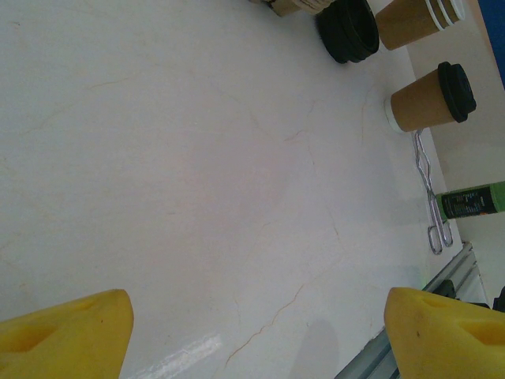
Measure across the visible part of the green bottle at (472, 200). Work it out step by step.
Actual size ≈ 4.7 cm
Edge pixels: (470, 188), (475, 216)
Apparent size = sqrt((475 - 470)^2 + (216 - 188)^2) = 28 px
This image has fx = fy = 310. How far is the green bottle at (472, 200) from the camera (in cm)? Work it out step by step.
Depth = focal length * actual size / apparent size = 310 * 4.7 / 28 = 52.0 cm
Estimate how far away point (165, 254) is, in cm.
19.0
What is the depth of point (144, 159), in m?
0.19
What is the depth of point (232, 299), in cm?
21.6
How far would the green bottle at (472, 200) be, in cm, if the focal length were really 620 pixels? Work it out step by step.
Depth = focal length * actual size / apparent size = 620 * 4.7 / 28 = 104.1 cm
